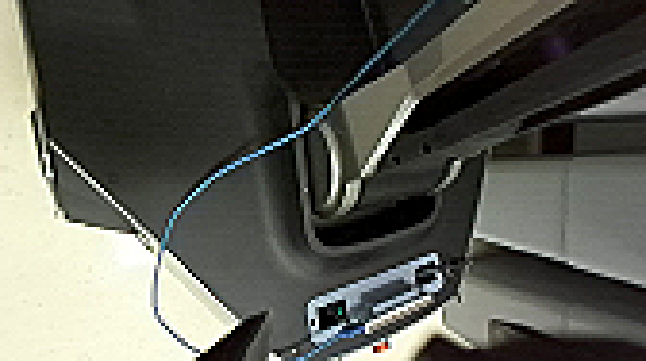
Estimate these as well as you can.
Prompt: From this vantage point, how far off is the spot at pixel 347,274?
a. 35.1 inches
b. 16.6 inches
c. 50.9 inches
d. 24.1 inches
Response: b

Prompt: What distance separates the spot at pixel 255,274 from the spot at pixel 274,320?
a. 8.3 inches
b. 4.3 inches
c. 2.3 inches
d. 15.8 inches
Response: c

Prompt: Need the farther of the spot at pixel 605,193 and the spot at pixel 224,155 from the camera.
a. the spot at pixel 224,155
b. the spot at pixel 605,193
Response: b

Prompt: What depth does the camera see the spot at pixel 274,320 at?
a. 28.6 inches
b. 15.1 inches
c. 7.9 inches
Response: b

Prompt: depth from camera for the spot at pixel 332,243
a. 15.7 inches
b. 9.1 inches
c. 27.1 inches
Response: a

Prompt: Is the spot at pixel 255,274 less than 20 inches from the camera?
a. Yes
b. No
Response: a

